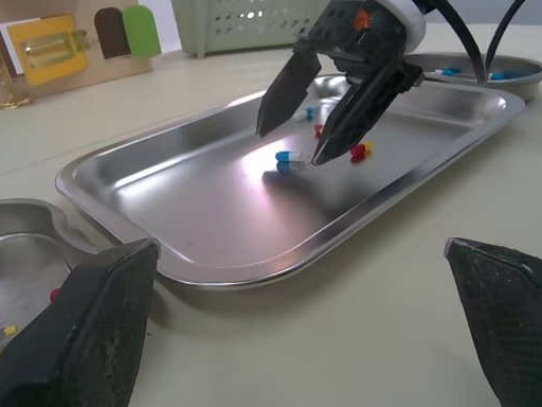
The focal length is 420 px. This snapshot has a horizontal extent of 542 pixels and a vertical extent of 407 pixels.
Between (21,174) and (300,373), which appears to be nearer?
(300,373)

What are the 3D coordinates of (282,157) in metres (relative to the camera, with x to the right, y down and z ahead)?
(0.009, -0.034, 0.303)

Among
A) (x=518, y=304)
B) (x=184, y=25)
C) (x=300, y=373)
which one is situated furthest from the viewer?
(x=184, y=25)

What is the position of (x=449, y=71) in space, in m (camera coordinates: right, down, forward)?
(0.190, -0.140, 0.441)

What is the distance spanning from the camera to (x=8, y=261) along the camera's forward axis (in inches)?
8.60

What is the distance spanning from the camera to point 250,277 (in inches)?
6.05

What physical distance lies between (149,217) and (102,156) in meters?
0.076

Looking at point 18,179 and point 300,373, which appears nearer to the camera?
point 300,373

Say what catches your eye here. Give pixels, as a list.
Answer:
- red-yellow capsule (358, 151)

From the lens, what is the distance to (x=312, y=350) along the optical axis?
0.501 feet

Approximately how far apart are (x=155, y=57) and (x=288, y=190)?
59.9 centimetres

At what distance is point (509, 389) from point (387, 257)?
0.394 ft

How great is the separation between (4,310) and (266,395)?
13.2 centimetres

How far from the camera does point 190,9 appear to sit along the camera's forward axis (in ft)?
2.179

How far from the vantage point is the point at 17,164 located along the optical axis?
1.162 ft

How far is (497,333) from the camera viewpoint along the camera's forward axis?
8.0 centimetres

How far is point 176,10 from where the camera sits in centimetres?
67.0

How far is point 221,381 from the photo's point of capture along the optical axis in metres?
0.144
